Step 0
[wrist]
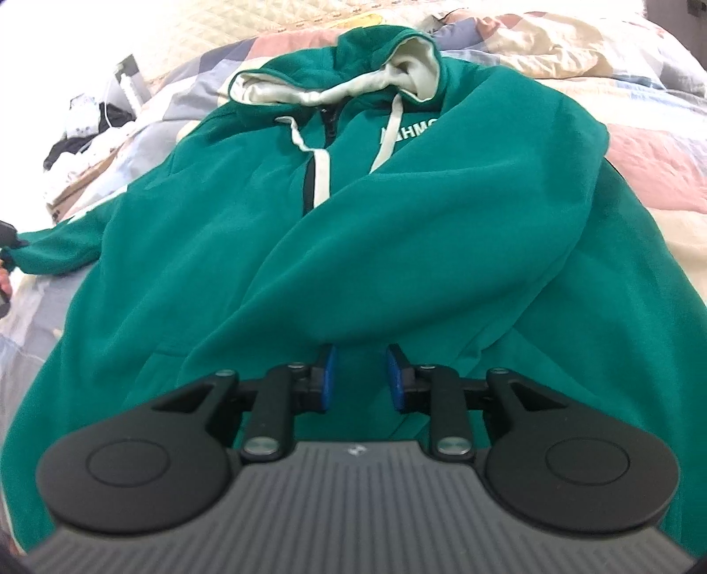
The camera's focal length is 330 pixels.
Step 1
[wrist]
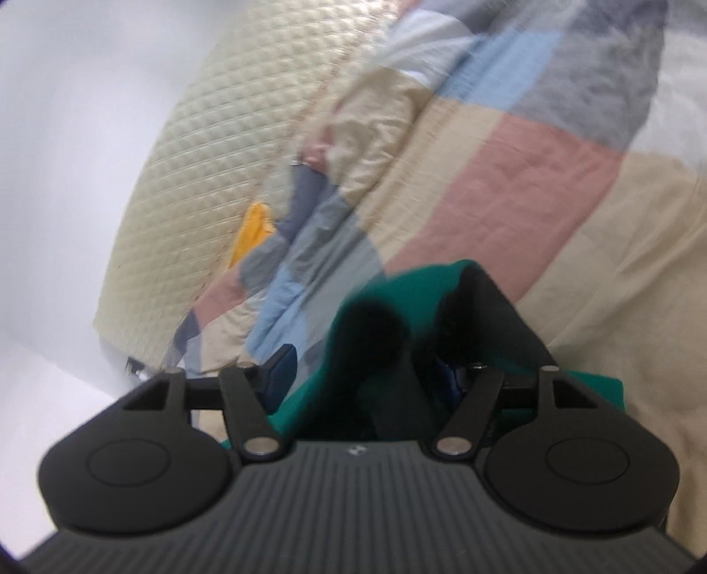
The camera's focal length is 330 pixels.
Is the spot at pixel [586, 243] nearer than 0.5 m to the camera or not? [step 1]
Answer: yes
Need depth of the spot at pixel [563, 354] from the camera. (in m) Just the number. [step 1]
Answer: 0.165
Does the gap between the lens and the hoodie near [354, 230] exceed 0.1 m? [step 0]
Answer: yes
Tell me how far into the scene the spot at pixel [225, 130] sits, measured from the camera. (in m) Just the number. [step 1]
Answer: 0.820
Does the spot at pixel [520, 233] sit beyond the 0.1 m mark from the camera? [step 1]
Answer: yes
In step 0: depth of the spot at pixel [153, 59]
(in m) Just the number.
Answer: 0.771
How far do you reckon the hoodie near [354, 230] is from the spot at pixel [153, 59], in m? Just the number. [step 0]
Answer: 1.175
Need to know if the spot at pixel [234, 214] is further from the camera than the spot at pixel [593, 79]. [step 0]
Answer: no
